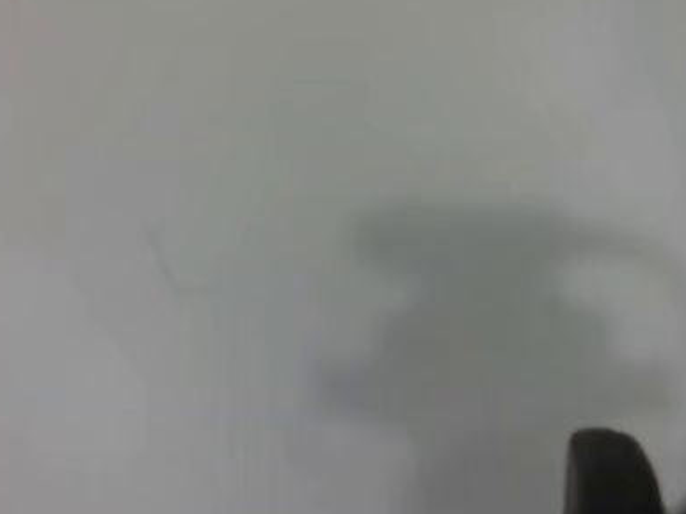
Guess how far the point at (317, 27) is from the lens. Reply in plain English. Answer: The estimated depth of the point at (317, 27) from the camera is 538 millimetres.
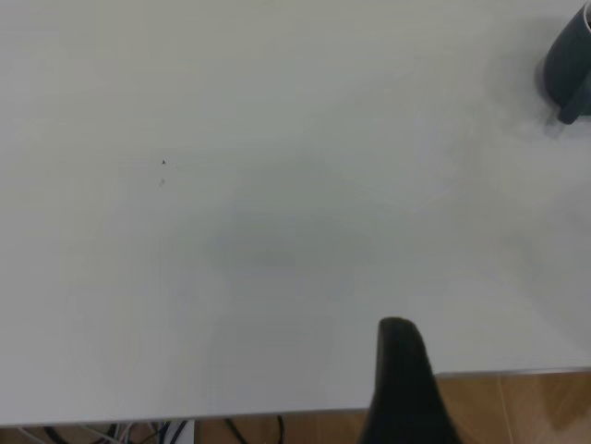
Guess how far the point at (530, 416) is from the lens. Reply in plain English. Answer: The estimated depth of the point at (530, 416) from the camera is 1351 millimetres.
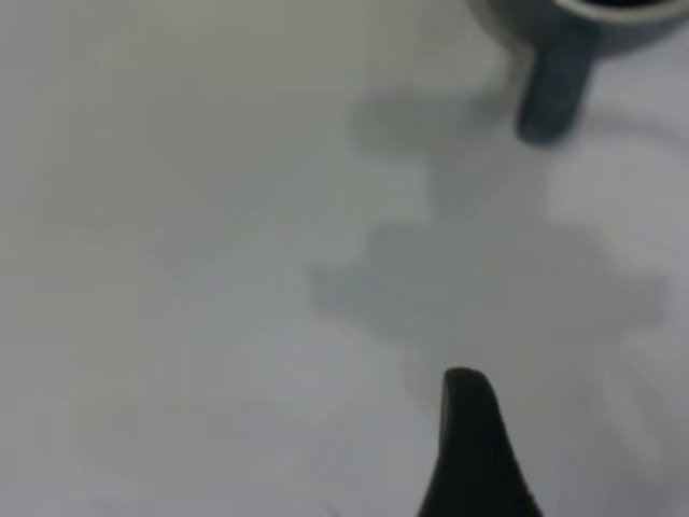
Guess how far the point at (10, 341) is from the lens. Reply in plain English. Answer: The estimated depth of the point at (10, 341) from the camera is 357 millimetres.
